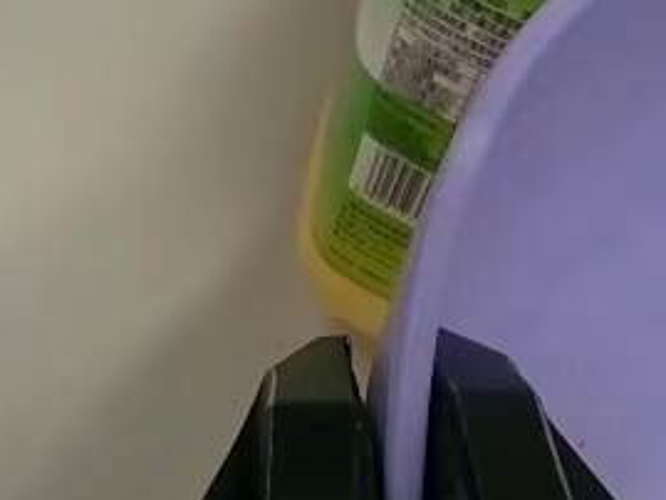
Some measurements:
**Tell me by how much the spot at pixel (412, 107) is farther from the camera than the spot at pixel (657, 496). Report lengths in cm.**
by 3.9 cm

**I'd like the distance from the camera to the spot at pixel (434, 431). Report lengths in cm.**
About 7.4 cm.

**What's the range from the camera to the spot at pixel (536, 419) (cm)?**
The depth is 7.2 cm.

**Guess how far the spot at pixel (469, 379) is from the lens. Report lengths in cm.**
Approximately 7.5 cm.

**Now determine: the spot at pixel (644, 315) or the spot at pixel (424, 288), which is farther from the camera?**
The farther one is the spot at pixel (644, 315).

